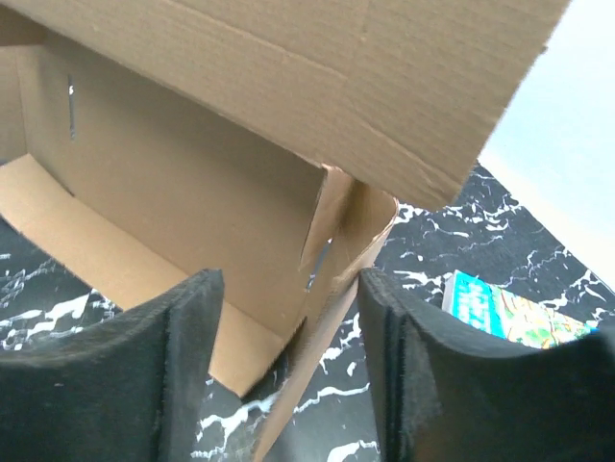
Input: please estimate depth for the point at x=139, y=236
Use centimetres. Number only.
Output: 34.8
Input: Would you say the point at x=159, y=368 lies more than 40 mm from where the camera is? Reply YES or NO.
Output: YES.
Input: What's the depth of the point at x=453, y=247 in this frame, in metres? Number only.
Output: 0.420
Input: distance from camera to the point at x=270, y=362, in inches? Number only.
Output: 11.7
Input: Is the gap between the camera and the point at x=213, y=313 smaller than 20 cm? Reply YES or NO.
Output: YES.
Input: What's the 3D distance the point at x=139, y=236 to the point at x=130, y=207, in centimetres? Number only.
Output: 2.9
